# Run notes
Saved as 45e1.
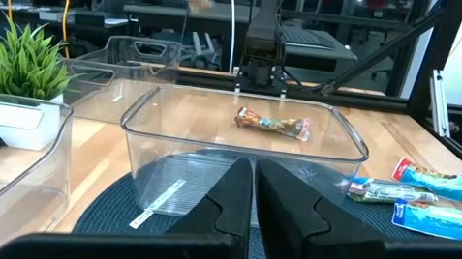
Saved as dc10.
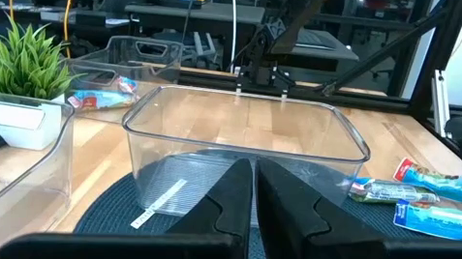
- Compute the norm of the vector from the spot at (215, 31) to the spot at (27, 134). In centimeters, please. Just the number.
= 72.5
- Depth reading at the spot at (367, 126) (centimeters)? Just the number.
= 65.0
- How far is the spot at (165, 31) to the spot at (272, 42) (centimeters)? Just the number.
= 55.7
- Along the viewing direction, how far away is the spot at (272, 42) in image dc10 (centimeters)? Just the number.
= 66.9
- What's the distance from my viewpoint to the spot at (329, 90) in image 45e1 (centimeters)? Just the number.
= 75.0
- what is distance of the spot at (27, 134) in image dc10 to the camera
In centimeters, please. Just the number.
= 41.4
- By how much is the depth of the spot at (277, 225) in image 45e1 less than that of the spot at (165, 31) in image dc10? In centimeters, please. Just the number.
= 101.6
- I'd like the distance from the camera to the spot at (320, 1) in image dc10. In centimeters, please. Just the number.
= 58.9
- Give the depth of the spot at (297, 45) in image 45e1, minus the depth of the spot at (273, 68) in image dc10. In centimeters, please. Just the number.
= 21.3
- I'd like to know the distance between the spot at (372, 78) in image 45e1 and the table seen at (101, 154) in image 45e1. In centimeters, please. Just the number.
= 70.9
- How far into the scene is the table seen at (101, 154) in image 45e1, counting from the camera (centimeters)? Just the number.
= 44.1
